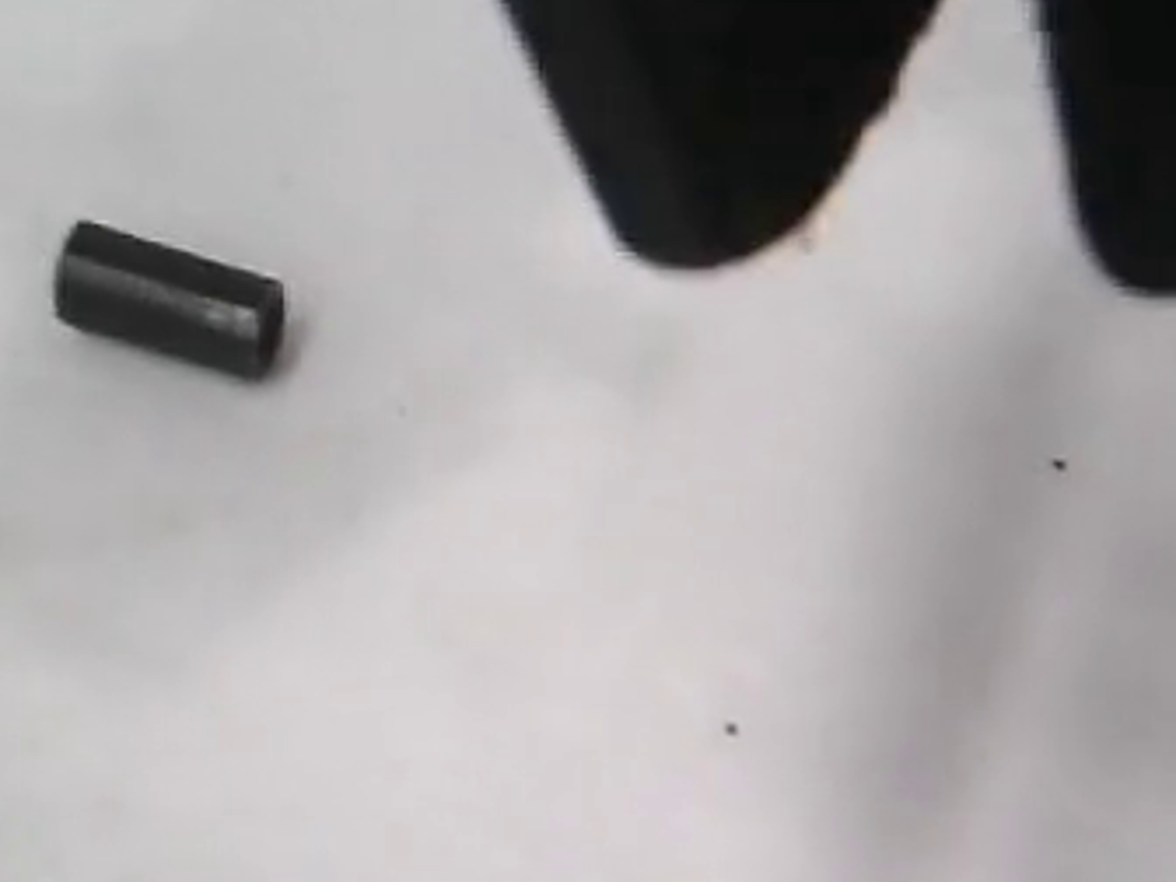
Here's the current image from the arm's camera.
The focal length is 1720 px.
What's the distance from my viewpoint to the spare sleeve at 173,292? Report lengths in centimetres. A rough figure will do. 28 centimetres
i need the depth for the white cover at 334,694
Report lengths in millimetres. 267 millimetres
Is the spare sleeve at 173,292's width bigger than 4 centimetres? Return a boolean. False
